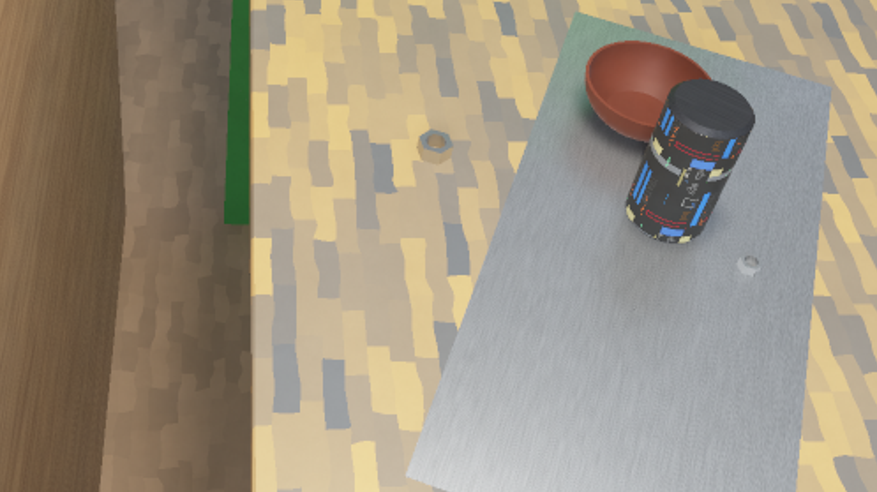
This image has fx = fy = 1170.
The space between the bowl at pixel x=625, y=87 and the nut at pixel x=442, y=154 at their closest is 129 mm.
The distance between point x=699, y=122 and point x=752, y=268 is 140 mm.
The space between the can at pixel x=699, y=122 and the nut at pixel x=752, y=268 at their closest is 36 mm.
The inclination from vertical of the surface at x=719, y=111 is 90 degrees.
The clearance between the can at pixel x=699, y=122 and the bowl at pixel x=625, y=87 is 29 mm.
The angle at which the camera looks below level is 47 degrees.
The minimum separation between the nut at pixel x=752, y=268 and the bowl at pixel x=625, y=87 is 117 mm.
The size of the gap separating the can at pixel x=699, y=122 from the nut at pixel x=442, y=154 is 147 mm.
